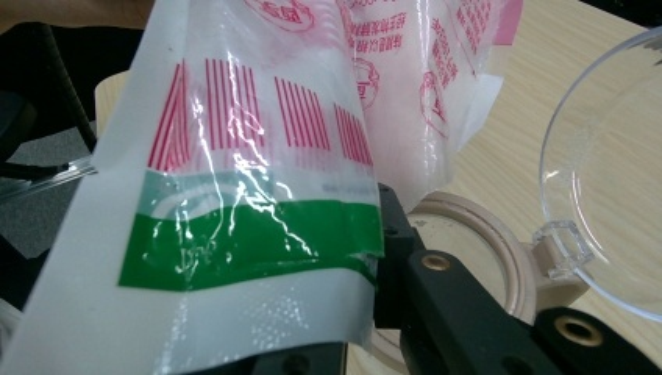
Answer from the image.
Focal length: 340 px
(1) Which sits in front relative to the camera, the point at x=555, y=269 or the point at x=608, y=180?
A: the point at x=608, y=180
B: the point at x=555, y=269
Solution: B
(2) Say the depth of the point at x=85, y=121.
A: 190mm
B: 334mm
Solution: B
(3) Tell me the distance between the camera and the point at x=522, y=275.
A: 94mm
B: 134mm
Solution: B
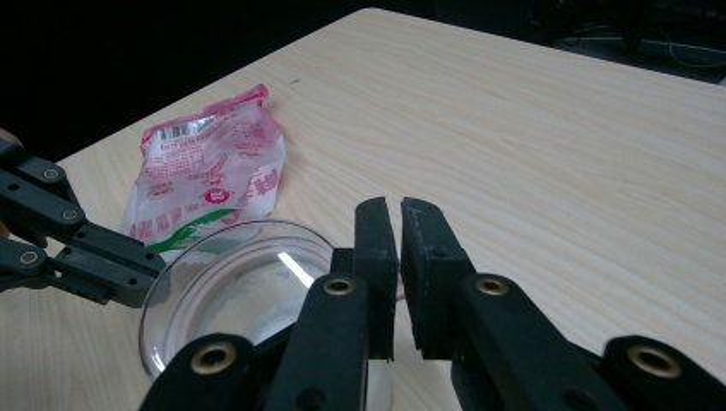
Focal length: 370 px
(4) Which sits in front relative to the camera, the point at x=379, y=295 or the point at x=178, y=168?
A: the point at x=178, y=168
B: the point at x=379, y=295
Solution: B
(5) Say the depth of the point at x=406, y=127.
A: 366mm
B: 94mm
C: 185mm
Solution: A
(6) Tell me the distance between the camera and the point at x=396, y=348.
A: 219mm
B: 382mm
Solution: A
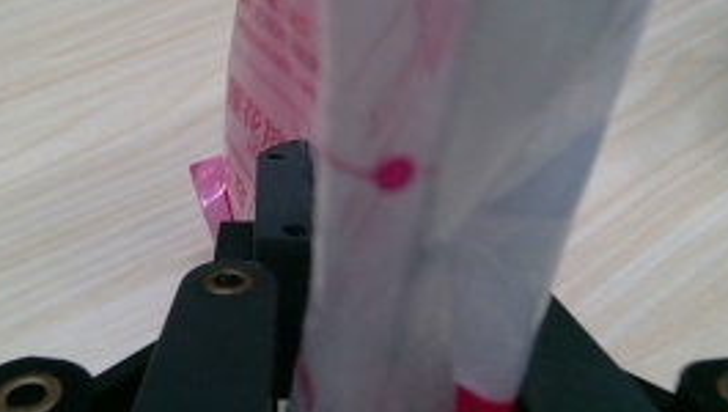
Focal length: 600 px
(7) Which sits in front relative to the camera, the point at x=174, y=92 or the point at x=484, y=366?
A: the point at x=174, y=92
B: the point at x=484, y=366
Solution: B
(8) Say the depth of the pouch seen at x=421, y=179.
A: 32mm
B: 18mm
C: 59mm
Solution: C
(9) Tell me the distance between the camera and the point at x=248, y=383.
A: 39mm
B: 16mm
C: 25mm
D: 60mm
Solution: D
